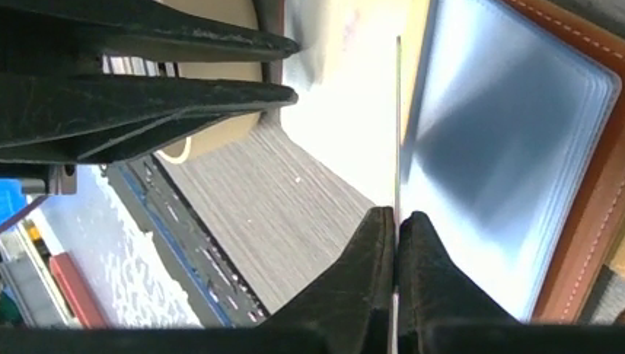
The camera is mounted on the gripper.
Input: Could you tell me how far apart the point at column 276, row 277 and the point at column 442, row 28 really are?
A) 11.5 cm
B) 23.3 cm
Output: B
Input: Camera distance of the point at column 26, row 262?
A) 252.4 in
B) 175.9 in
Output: B
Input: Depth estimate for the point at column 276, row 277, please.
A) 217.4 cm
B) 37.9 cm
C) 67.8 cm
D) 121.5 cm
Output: B
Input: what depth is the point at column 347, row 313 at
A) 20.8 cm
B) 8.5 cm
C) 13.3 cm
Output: B
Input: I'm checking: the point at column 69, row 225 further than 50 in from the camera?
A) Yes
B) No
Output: B
